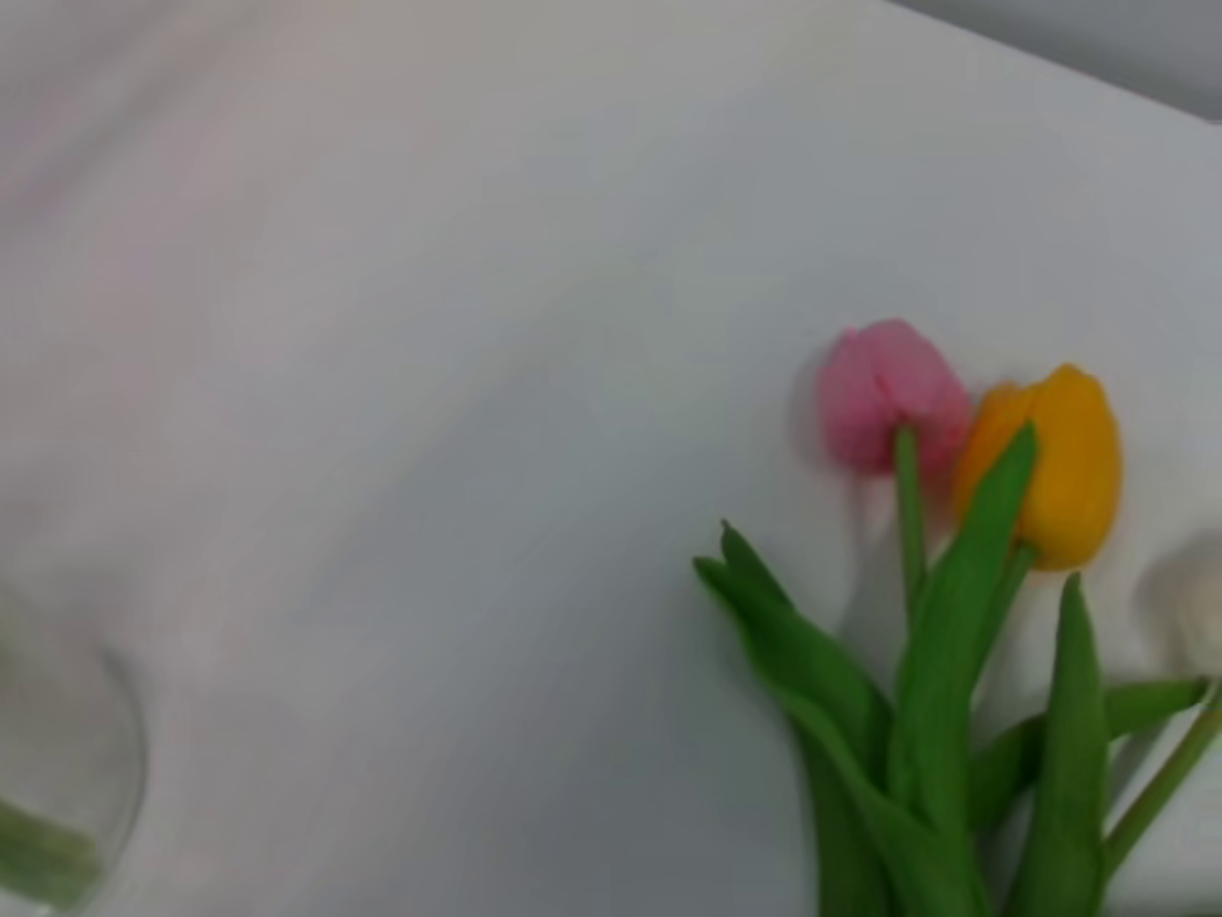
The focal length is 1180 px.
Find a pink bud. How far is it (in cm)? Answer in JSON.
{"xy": [884, 381], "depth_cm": 26.7}
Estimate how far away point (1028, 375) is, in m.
0.293
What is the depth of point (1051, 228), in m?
0.309
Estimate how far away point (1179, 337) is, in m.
0.296
